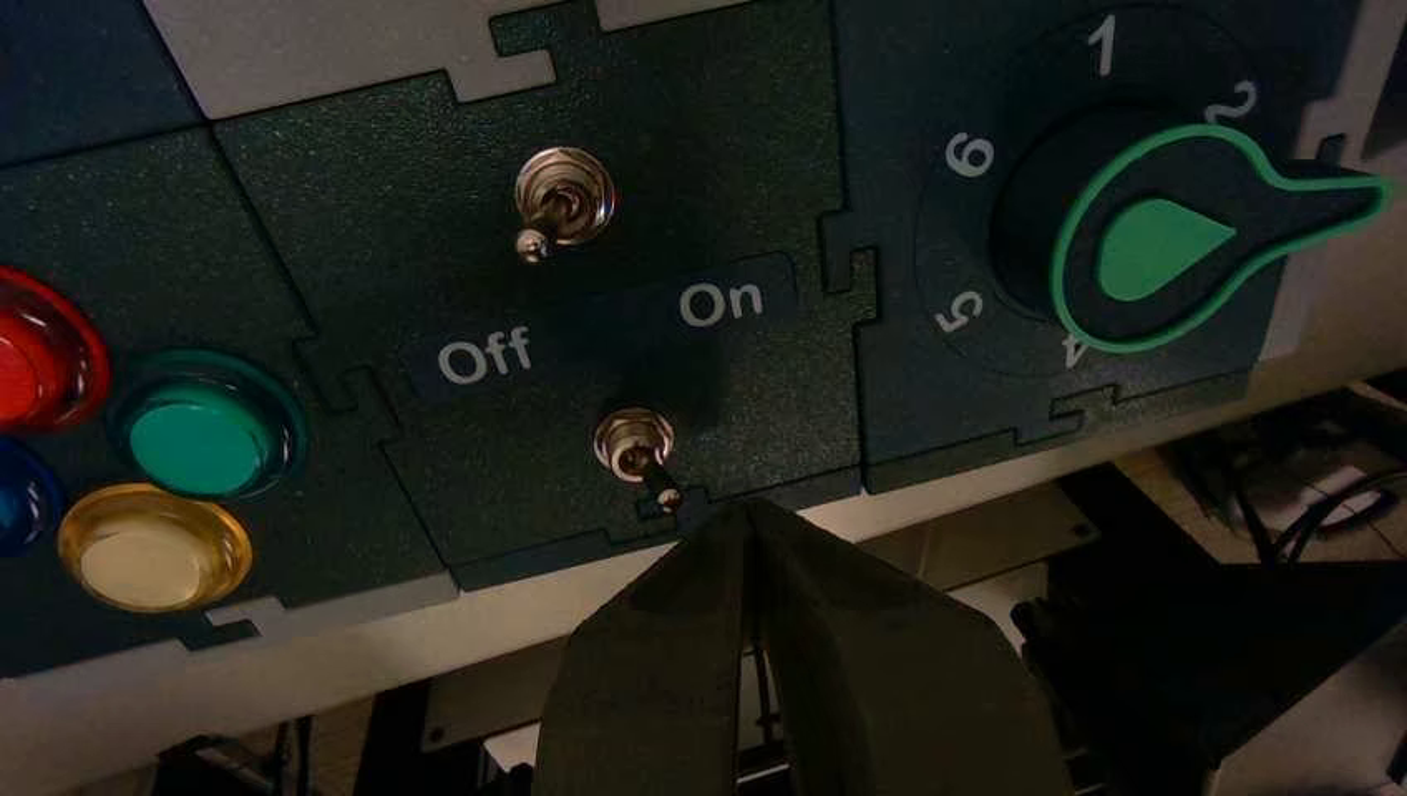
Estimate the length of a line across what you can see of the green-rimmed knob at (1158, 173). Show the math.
True size ≈ 4.1 cm
Edges: (1118, 108), (1233, 294)
Size in the image = sqrt((1233 - 1118)^2 + (294 - 108)^2) = 219 px
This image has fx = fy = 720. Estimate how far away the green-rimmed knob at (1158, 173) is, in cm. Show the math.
Distance from the camera = focal length * true size / size in the image = 720 * 4.1 / 219 = 13.5 cm
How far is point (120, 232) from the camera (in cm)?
11.5
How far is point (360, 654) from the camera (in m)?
0.289
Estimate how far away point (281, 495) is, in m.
0.147
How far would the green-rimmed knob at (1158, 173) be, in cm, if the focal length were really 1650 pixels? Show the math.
Distance from the camera = focal length * true size / size in the image = 1650 * 4.1 / 219 = 30.9 cm
